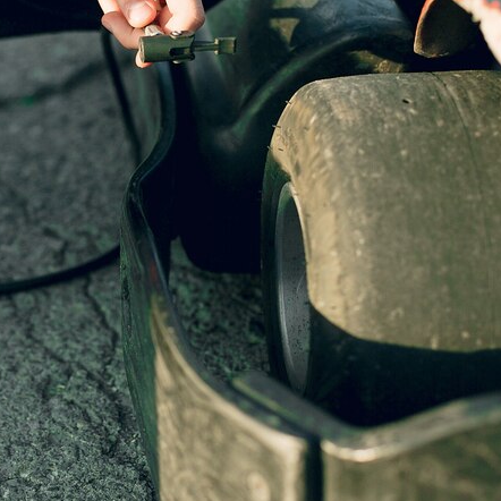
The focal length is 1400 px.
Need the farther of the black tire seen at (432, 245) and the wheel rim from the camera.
wheel rim

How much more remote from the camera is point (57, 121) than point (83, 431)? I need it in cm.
40.7

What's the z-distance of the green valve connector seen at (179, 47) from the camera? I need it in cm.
89.0

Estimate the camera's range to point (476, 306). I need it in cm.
80.8

